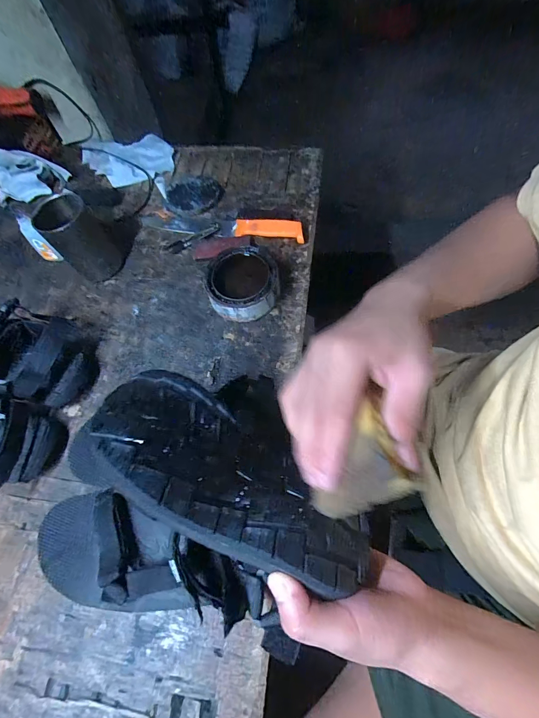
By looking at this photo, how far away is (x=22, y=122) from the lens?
1.874ft

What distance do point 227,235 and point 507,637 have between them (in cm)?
56.0

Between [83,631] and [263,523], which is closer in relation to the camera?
[263,523]

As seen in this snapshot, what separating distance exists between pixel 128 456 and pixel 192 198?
467 mm

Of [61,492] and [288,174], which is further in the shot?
[288,174]

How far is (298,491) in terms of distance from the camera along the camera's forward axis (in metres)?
0.264

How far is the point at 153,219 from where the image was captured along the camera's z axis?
57.5 centimetres

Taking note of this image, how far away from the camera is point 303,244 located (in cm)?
53.8

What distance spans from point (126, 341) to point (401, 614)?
0.448m

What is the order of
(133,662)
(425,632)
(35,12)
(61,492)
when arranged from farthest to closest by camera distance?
(35,12)
(61,492)
(133,662)
(425,632)

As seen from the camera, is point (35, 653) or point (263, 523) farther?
point (35, 653)

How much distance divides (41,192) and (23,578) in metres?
0.608

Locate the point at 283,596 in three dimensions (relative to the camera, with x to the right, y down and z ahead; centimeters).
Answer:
(0.9, 15.4, 21.9)

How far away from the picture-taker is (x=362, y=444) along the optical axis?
210 millimetres

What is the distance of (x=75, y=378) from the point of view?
1.511ft

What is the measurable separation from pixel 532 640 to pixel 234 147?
74.9 centimetres

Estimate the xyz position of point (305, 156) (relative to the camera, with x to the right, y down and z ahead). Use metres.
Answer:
(0.064, -0.363, 0.606)

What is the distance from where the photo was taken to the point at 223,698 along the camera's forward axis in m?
0.329

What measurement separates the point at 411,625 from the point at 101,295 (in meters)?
0.543

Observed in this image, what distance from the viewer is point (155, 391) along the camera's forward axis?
0.291m

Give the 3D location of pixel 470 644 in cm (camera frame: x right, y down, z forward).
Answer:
(14.0, 19.9, 23.7)

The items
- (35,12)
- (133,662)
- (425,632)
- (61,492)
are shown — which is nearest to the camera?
(425,632)

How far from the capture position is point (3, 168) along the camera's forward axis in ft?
1.875
